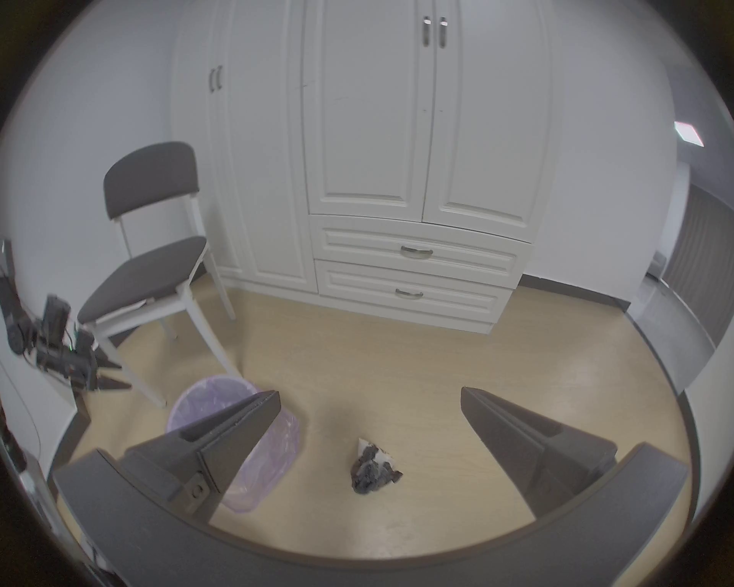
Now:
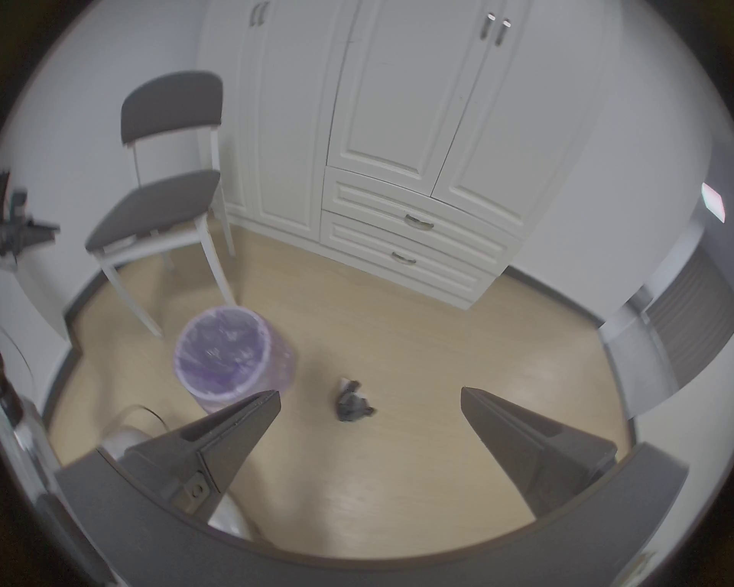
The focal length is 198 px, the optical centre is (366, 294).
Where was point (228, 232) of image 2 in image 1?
[224, 295]
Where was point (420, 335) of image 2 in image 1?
[443, 374]
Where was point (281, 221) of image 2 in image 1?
[278, 277]
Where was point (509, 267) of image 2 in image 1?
[524, 276]
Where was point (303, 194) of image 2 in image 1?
[293, 246]
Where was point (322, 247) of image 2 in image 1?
[322, 297]
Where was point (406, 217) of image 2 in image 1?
[402, 249]
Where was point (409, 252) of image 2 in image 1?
[413, 285]
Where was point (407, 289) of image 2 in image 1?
[420, 326]
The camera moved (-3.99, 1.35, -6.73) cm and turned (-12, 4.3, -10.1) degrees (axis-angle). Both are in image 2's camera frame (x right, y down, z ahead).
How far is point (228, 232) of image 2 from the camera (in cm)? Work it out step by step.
Same point in image 1: (224, 295)
Lens distortion: too large to triangulate
Estimated depth ~ 76.0 cm
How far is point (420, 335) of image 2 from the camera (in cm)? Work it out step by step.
Same point in image 1: (443, 374)
Lens distortion: small
With the camera's turn undone = (443, 374) rotated by (12, -4.3, 10.1) degrees = (412, 338)
Parallax in x = 412 - 420 = -8 px, too small to triangulate
Estimated depth ~ 79.3 cm
